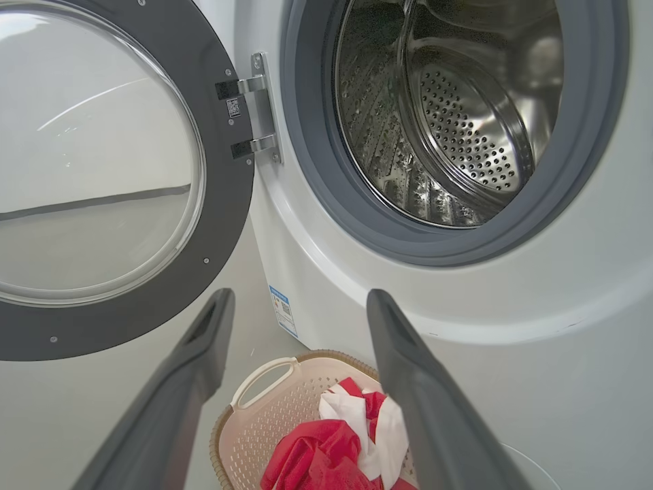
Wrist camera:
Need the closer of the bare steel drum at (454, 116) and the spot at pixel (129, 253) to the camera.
the spot at pixel (129, 253)
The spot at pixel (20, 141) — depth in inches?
roughly 12.7 inches
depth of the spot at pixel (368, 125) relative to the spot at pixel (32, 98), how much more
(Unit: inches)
roughly 13.9 inches
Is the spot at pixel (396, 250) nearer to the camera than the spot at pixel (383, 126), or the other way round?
the spot at pixel (396, 250)
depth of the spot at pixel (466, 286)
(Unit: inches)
roughly 13.6 inches
